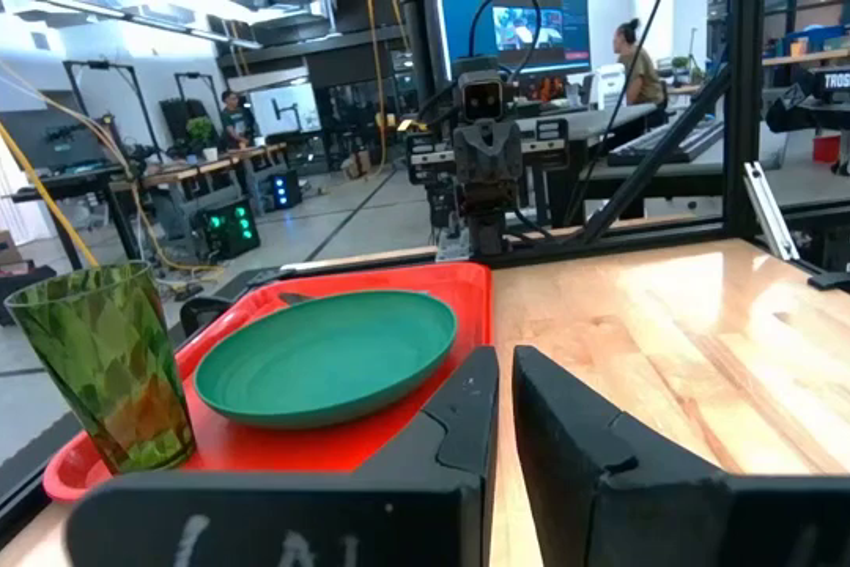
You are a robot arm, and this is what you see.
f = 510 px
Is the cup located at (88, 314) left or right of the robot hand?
Left
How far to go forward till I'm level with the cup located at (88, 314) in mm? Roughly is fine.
215 millimeters
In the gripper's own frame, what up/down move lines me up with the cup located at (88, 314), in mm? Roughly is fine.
Down: 77 millimeters
